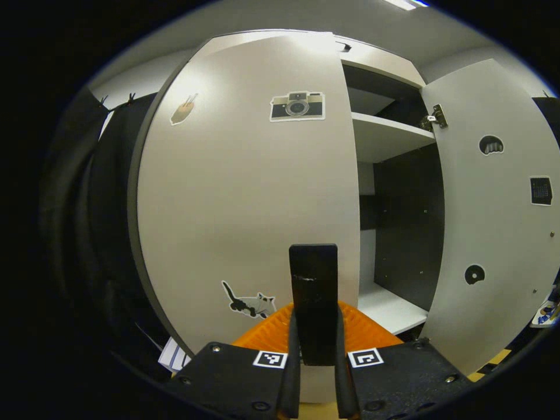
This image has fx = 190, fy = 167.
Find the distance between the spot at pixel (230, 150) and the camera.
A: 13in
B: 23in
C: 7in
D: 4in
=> C
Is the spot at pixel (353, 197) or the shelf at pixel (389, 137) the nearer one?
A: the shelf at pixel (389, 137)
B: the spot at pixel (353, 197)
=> B
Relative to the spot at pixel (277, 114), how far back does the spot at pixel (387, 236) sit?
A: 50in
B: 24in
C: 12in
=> C
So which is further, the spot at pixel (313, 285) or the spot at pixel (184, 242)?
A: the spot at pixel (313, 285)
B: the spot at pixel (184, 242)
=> B
